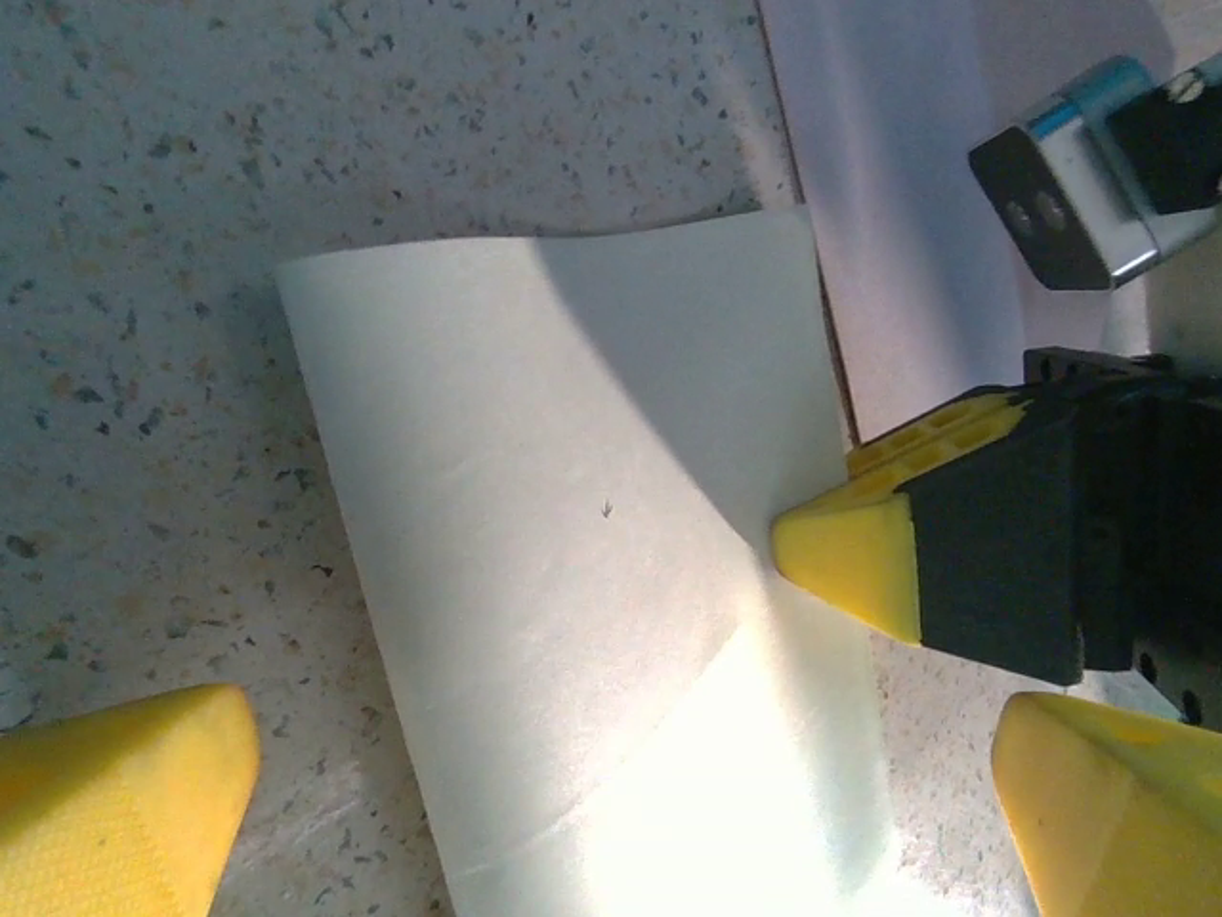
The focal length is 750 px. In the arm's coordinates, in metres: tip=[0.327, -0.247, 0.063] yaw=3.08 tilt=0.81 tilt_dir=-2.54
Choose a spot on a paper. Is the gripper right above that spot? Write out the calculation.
Paper: at (569, 428)
Where the gripper would land: (440, 647)
Error right in the picture ≈ 0.027 m
Error up in the picture ≈ 0.040 m
Picture right, in the arm's axes = (cos(yaw), sin(yaw)) = (cos(3.08), sin(3.08)) = (-0.998, 0.062)
Picture up, in the arm's axes = (-sin(yaw), cos(yaw)) = (-0.062, -0.998)
Move = error right * picture right + error up * picture up = 0.027 * (-0.998, 0.062) + 0.040 * (-0.062, -0.998) = (-0.029, -0.038) m
Goal = tip + move = (0.327, -0.247) + (-0.029, -0.038) = (0.298, -0.285) m
Length of the move = sqrt((-0.029)^2 + (-0.038)^2) = 0.048 m
Lined up (within 0.02 m)? 0.048 >= 0.02, so no
